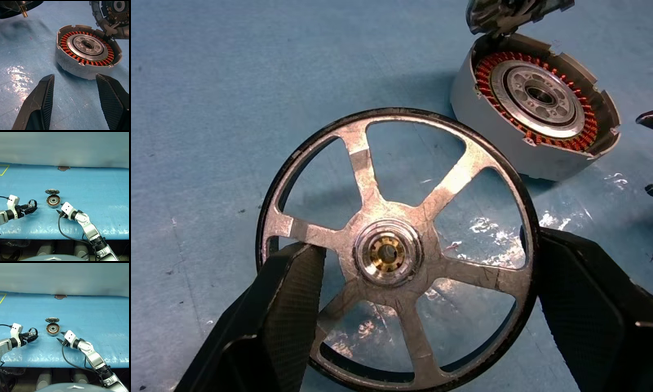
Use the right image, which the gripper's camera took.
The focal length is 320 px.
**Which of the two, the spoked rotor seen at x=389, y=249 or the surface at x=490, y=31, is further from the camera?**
the surface at x=490, y=31

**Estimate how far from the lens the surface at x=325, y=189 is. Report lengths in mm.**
149 mm

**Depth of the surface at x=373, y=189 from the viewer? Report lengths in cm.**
9.3 cm

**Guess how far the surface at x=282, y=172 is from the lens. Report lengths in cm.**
9.7 cm

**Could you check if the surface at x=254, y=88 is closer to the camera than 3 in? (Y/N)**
N

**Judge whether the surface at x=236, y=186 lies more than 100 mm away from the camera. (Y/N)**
Y

